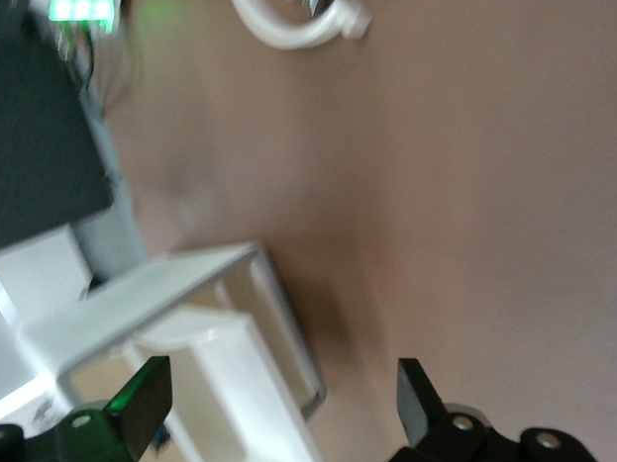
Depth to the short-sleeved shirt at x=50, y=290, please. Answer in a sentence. I can't answer that: there isn't a short-sleeved shirt in the photo.
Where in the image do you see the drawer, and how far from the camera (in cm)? x=235, y=378, 44.8 centimeters
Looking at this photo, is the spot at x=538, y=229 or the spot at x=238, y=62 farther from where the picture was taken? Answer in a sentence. Between the spot at x=238, y=62 and the spot at x=538, y=229, the one that lies farther from the camera is the spot at x=238, y=62.
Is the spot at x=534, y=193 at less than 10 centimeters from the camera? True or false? False
